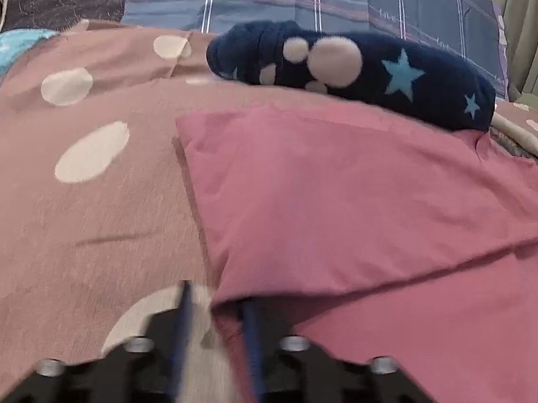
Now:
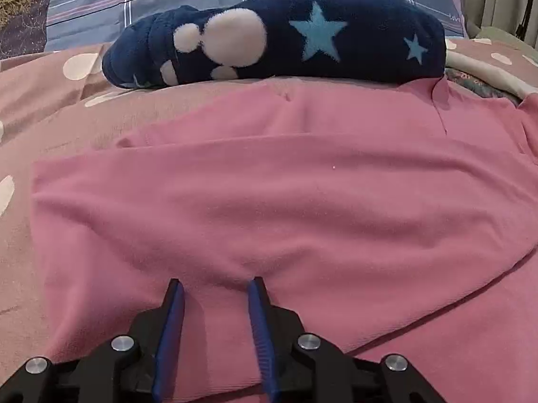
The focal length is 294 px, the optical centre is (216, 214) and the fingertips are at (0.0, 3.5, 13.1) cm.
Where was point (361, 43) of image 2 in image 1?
[432, 92]
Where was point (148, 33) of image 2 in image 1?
[260, 35]
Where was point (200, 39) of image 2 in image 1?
[307, 54]
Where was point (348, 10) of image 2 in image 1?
[427, 62]
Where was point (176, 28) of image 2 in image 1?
[287, 38]
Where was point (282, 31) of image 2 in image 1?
[374, 66]
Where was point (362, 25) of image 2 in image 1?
[436, 77]
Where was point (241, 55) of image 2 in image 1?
[337, 77]
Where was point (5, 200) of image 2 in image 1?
[120, 141]
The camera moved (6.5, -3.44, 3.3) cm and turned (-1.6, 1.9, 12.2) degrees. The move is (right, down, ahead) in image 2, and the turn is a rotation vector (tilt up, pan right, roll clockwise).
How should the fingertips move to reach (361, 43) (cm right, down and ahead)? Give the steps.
Match in image 1: (432, 92)
Lens distortion: too large to triangulate
Depth: about 20.7 cm
Right of the camera: about 13.0 cm
Down from the camera: about -15.3 cm
Offset = (right, down, depth) - fingertips = (13.0, -15.3, 20.7) - (0.0, 3.5, 13.1) = (13.0, -18.8, 7.6) cm
Is that point where the fingertips would close? no
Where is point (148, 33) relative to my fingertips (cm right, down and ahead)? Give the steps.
Match in image 1: (260, 35)
Lens distortion: too large to triangulate
Depth: about 25.4 cm
Right of the camera: about -7.1 cm
Down from the camera: about -18.7 cm
Offset = (right, down, depth) - fingertips = (-7.1, -18.7, 25.4) - (0.0, 3.5, 13.1) = (-7.1, -22.2, 12.3) cm
Is that point where the fingertips would close? no
